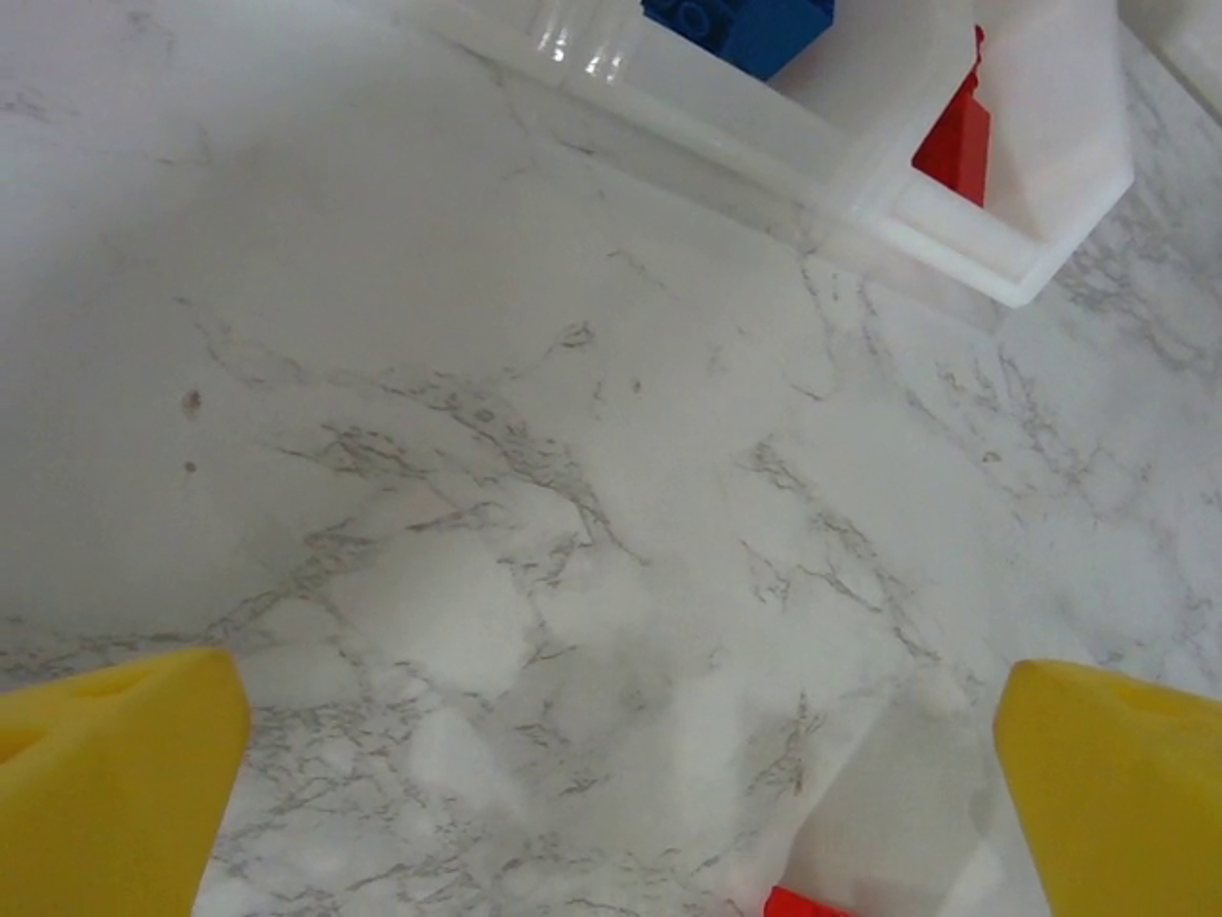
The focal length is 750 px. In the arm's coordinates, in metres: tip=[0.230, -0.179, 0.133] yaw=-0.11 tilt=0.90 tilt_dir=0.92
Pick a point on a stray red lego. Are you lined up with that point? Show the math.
Stray red lego: pixel (951, 153)
Spot straight below the gripper: (364, 650)
Error right in the image ≈ 0.227 m
Error up in the image ≈ 0.211 m
Image right, in the arm's axes = (cos(yaw), sin(yaw)) = (cos(-0.11), sin(-0.11)) = (0.994, -0.110)
Image up, in the arm's axes = (-sin(yaw), cos(yaw)) = (0.110, 0.994)
Move = error right × image right + error up × image up = 0.227 × (0.994, -0.110) + 0.211 × (0.110, 0.994) = (0.249, 0.185) m
Goal = tip + move = (0.230, -0.179) + (0.249, 0.185) = (0.479, 0.006) m
Distance to move = √(0.249² + 0.185²) = 0.310 m
Lined up (within 0.02 m)? 0.310 ≥ 0.02, so no
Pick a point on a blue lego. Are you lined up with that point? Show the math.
Blue lego: pixel (757, 37)
Spot straight below the gripper: (364, 650)
Error right in the image ≈ 0.124 m
Error up in the image ≈ 0.231 m
Image right, in the arm's axes = (cos(yaw), sin(yaw)) = (cos(-0.11), sin(-0.11)) = (0.994, -0.110)
Image up, in the arm's axes = (-sin(yaw), cos(yaw)) = (0.110, 0.994)
Move = error right × image right + error up × image up = 0.124 × (0.994, -0.110) + 0.231 × (0.110, 0.994) = (0.149, 0.216) m
Goal = tip + move = (0.230, -0.179) + (0.149, 0.216) = (0.379, 0.037) m
Distance to move = √(0.149² + 0.216²) = 0.262 m
Lined up (within 0.02 m)? 0.262 ≥ 0.02, so no
